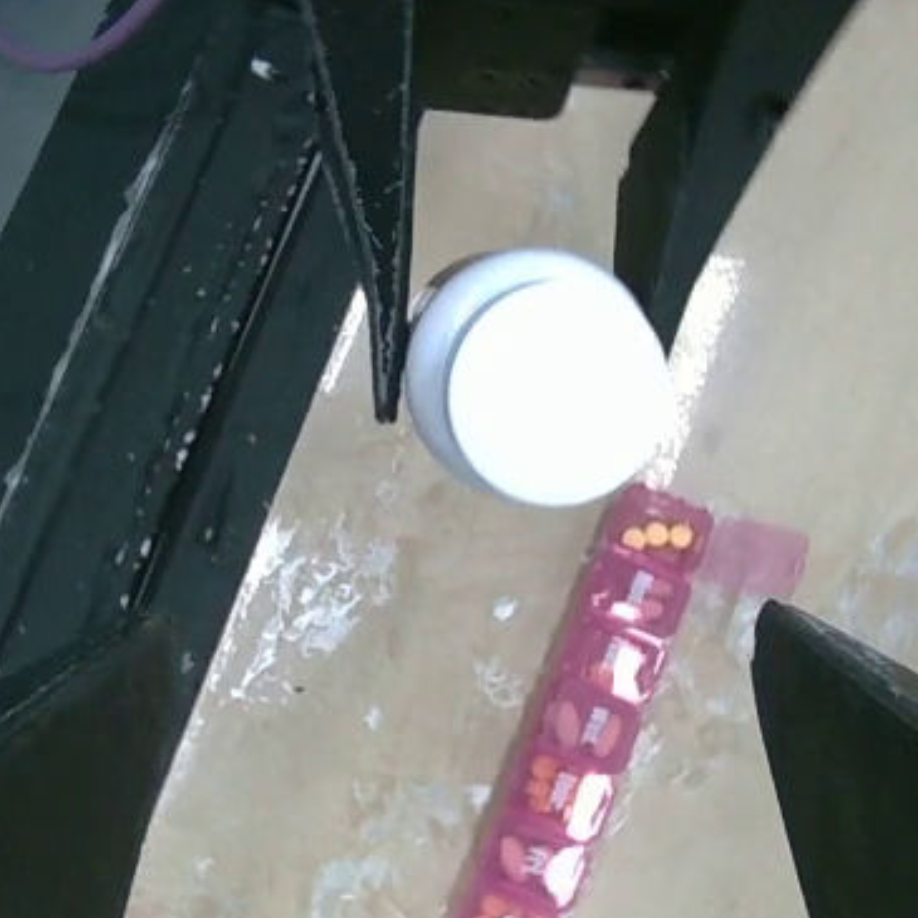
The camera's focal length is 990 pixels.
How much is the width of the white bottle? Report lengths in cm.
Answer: 5.0
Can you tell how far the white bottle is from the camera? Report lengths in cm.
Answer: 16.8
